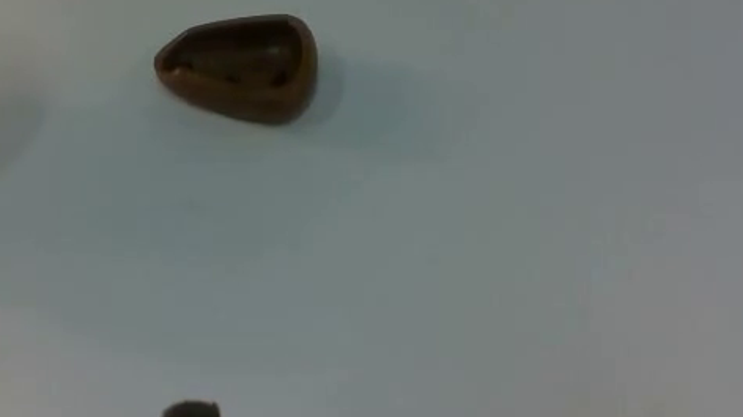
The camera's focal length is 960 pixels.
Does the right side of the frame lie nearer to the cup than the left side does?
no

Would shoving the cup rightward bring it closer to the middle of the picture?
yes

